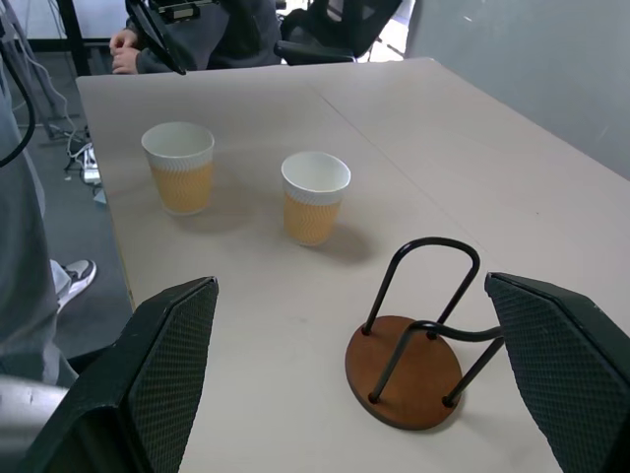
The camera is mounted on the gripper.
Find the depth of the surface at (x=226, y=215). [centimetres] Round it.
45 cm

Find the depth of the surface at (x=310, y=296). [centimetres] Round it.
39 cm

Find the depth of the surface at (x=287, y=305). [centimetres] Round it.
38 cm

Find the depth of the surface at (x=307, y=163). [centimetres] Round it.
41 cm

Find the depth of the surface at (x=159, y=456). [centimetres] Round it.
7 cm

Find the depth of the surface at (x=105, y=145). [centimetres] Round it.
52 cm

